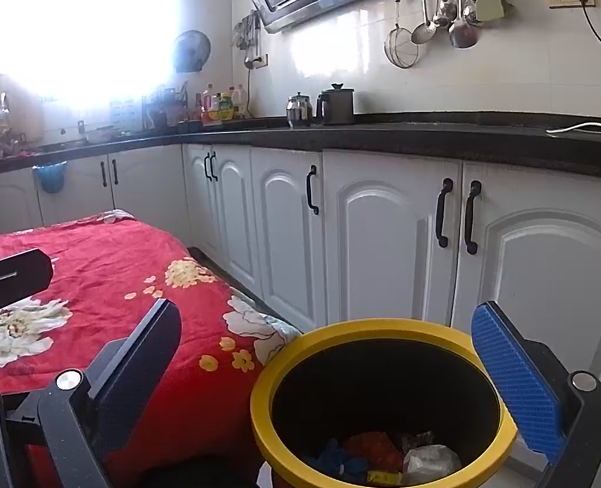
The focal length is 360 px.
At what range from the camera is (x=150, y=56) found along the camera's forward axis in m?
2.054

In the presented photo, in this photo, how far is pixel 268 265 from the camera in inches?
50.12

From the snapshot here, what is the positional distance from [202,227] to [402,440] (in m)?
1.560

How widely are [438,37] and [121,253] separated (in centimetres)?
119.6

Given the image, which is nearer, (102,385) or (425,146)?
(102,385)

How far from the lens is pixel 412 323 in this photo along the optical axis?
1.458 feet

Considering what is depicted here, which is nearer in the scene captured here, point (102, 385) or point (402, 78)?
point (102, 385)

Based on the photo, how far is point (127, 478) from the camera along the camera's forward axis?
24.4cm

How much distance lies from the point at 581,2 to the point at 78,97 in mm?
2595

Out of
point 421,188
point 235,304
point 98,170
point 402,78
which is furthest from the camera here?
point 98,170

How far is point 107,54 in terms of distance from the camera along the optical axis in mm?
1897

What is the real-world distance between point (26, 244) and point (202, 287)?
0.511 metres

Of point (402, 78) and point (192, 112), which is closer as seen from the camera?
point (402, 78)

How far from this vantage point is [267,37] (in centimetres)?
193.9

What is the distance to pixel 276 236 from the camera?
117.6 cm

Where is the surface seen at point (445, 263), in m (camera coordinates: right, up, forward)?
(0.270, -0.040, 0.638)

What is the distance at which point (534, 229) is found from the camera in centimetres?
47.0

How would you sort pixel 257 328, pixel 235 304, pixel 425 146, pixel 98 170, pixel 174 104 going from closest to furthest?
pixel 257 328
pixel 235 304
pixel 425 146
pixel 98 170
pixel 174 104

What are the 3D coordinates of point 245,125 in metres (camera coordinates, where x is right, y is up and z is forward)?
(-0.241, 0.505, 1.478)

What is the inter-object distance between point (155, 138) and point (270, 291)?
1.092m

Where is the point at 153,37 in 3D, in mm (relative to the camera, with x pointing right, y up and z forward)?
(-1042, 1377, 2024)

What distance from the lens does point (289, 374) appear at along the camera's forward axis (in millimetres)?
397

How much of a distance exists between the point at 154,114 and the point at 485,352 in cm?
239.5
